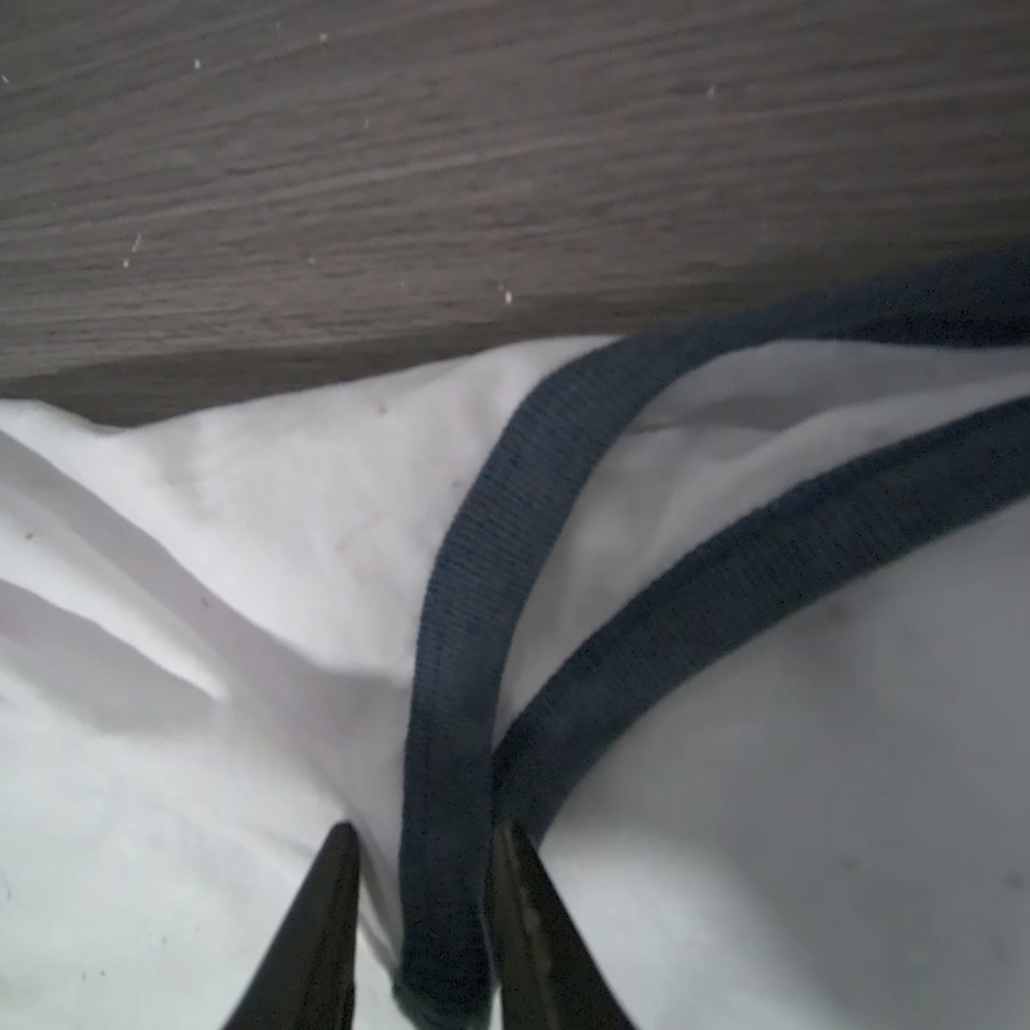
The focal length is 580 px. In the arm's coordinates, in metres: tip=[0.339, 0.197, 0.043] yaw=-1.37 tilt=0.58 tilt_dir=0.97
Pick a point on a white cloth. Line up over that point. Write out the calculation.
White cloth: at (1001, 784)
Spot straight below the gripper: (472, 789)
Gap right in the picture ≈ 0.081 m
Gap up in the picture ≈ 0.013 m
Picture right, in the arm's axes = (cos(yaw), sin(yaw)) = (cos(-1.37), sin(-1.37)) = (0.199, -0.980)
Picture up, in the arm's axes = (-sin(yaw), cos(yaw)) = (0.980, 0.199)
Move = gap right × picture right + gap up × picture up = 0.081 × (0.199, -0.980) + 0.013 × (0.980, 0.199) = (0.029, -0.077) m
Target = tip + move = (0.339, 0.197) + (0.029, -0.077) = (0.368, 0.120) m
Length of the move = √(0.029² + (-0.077)²) = 0.082 m
Lined up to begin with (within 0.02 m)? 0.082 ≥ 0.02, so no
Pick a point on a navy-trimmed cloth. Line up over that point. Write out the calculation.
Navy-trimmed cloth: at (749, 581)
Spot straight below the gripper: (472, 789)
Gap right in the picture ≈ 0.046 m
Gap up in the picture ≈ 0.041 m
Picture right, in the arm's axes = (cos(yaw), sin(yaw)) = (cos(-1.37), sin(-1.37)) = (0.199, -0.980)
Picture up, in the arm's axes = (-sin(yaw), cos(yaw)) = (0.980, 0.199)
Move = gap right × picture right + gap up × picture up = 0.046 × (0.199, -0.980) + 0.041 × (0.980, 0.199) = (0.049, -0.037) m
Target = tip + move = (0.339, 0.197) + (0.049, -0.037) = (0.388, 0.160) m
Length of the move = √(0.049² + (-0.037)²) = 0.061 m
Lined up to begin with (within 0.02 m)? 0.061 ≥ 0.02, so no
